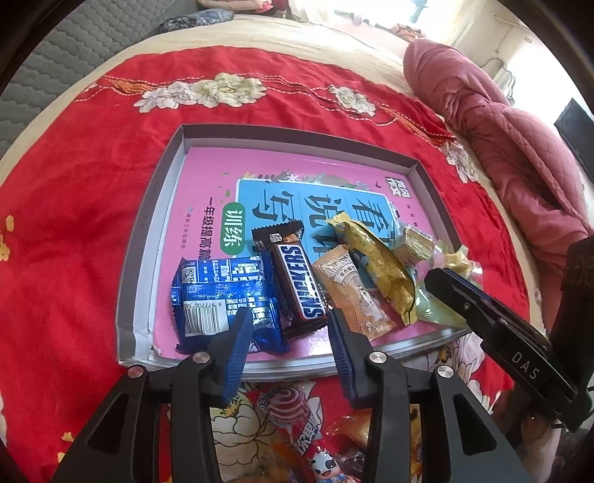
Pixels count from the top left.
Question: Tell me if the beige packet at column 353, row 294 is beyond 30 centimeters from the camera. (Y/N)
Answer: N.

Question: Camera distance of the yellow packet at column 375, row 260? A rough figure will do.
Answer: 17 centimeters.

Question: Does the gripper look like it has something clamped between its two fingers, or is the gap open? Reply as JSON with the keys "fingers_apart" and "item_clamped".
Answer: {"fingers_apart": true, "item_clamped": false}

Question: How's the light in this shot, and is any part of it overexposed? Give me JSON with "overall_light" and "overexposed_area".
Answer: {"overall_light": "bright", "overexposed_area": "the background at the upper right"}

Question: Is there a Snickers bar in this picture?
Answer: Yes, there is a Snickers bar in a dark brown wrapper.

Question: As seen in the photo, which lies farther from the camera: the spot at pixel column 185, row 106 or the blue packet at column 219, row 294?
Answer: The spot at pixel column 185, row 106.

Question: Please estimate how far the blue packet at column 219, row 294 lies from the yellow packet at column 375, row 260. A rough figure will do.
Answer: 12 centimeters.

